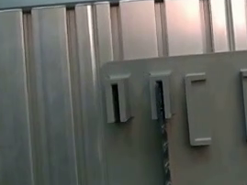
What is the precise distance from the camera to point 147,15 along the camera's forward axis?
316 millimetres

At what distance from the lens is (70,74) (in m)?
0.332

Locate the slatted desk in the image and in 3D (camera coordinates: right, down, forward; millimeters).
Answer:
(6, 130), at (-101, 33, 345)

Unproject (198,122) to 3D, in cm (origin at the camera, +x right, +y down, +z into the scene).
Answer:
(6.3, 2.5, 30.1)

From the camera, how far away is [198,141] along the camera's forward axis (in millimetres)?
300

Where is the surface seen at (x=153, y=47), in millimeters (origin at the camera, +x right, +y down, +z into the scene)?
(27, -40, 317)

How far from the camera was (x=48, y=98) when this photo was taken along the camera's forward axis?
1.105ft

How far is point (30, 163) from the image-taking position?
34.4 centimetres

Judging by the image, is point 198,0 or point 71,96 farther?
point 71,96

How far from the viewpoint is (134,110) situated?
0.319 m

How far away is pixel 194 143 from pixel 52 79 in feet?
0.450

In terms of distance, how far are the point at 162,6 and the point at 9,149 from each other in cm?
18.6

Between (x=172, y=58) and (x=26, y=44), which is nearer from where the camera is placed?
(x=172, y=58)

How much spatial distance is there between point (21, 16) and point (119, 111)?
4.98 inches

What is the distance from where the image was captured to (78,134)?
33.4cm

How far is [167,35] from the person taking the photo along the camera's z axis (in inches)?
12.39

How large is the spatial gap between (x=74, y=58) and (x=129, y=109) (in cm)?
6.8
